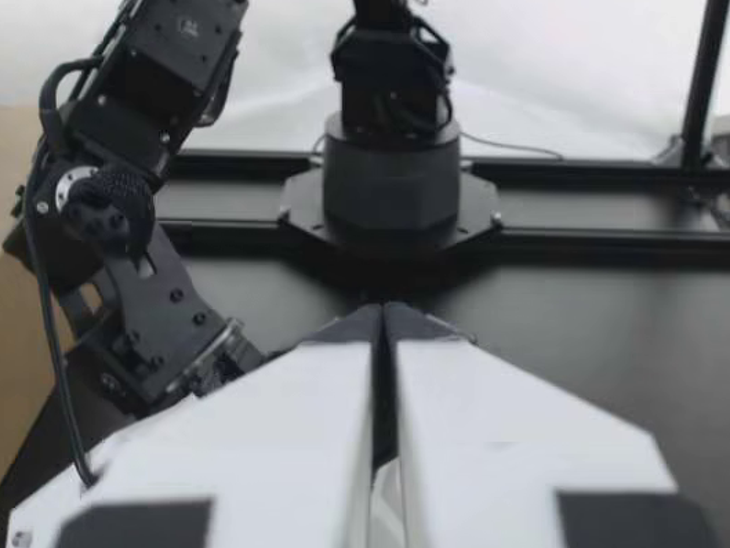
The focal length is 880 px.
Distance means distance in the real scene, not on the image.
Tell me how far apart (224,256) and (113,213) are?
0.41 metres

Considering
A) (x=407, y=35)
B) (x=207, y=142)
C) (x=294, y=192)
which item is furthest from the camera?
(x=207, y=142)

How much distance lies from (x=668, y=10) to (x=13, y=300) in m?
0.67

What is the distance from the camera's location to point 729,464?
20.81 inches

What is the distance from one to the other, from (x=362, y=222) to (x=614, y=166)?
29.8cm

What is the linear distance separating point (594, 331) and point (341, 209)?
9.41 inches

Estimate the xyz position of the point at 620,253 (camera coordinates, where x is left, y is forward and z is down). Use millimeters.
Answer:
(-222, 759, -18)

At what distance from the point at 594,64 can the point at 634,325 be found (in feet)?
1.23

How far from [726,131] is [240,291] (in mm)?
636

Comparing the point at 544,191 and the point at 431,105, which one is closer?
the point at 431,105

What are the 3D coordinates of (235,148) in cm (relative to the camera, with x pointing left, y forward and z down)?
(13.4, 91.6, -13.0)

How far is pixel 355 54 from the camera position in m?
0.65

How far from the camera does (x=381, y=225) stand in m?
0.75

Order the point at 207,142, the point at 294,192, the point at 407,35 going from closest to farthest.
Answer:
the point at 407,35 → the point at 294,192 → the point at 207,142

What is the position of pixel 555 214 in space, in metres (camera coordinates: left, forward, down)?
(-0.179, 0.823, -0.056)

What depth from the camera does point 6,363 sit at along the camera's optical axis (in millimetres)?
516

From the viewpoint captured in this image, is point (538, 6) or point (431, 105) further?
point (538, 6)

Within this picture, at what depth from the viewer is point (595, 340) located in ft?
2.11

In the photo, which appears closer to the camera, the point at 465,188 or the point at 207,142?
the point at 465,188

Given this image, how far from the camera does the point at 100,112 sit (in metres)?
0.36

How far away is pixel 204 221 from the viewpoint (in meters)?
0.78

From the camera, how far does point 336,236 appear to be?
74.1 centimetres

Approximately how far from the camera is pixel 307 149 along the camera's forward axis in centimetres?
97.3
